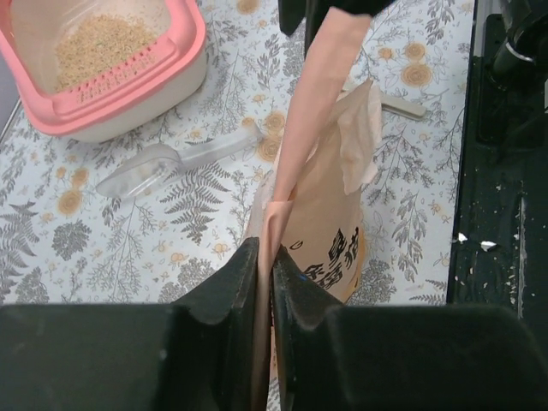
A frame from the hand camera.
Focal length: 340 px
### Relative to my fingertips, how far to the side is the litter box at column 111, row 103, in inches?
8.0 in to the left

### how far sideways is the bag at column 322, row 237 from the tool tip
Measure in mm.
32 mm to the right

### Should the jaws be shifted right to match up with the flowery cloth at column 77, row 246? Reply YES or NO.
NO

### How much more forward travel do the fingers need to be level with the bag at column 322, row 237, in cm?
about 2.6 cm

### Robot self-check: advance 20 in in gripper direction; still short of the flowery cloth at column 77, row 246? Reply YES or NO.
NO

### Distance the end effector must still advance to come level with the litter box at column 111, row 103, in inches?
about 11.8 in

